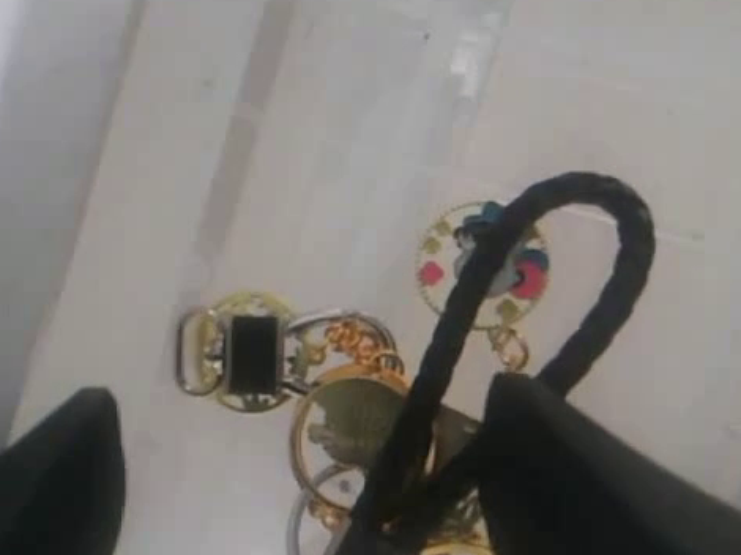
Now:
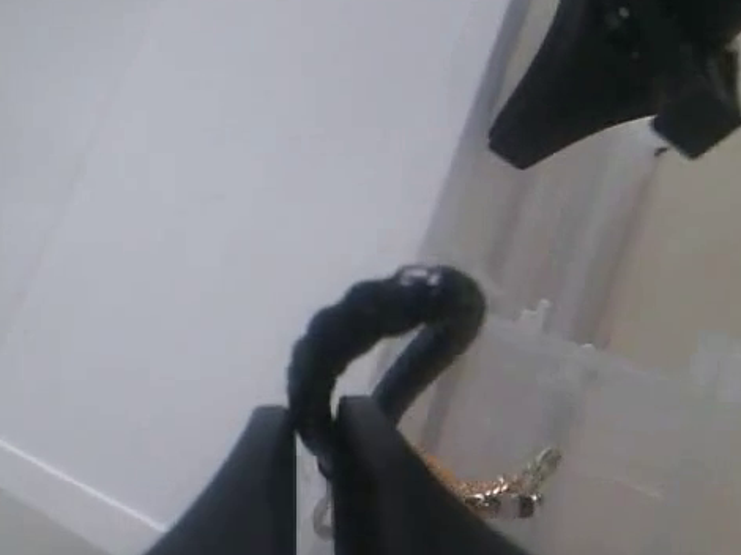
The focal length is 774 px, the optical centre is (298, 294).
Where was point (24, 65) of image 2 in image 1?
out of view
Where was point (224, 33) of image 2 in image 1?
out of view
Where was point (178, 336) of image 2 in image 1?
out of view
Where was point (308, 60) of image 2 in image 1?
out of view
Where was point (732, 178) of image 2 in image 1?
out of view
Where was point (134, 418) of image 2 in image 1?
out of view
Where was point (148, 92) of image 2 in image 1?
out of view
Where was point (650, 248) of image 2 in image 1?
out of view
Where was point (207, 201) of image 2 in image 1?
out of view
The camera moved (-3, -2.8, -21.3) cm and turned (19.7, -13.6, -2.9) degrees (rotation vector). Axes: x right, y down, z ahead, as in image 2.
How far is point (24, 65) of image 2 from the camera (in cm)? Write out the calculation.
Same point in image 1: out of view, so can't triangulate
Depth ≈ 42.8 cm
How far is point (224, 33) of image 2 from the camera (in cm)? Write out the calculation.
Same point in image 1: out of view, so can't triangulate
Depth ≈ 45.9 cm
